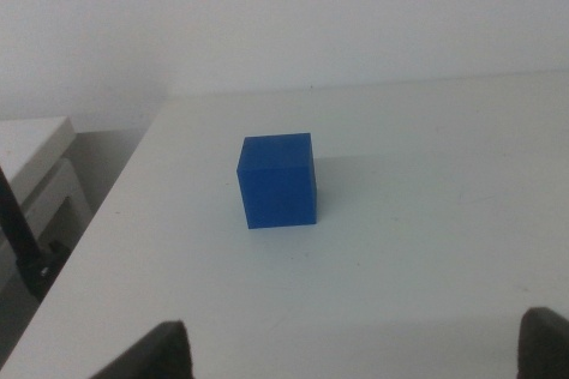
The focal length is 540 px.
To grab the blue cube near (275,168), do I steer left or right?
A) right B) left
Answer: B)
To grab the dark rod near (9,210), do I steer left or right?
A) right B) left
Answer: B)
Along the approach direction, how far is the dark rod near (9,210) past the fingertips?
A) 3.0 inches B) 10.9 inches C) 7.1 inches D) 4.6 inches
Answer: B)
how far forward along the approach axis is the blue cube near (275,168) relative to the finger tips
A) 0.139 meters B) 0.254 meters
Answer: B)
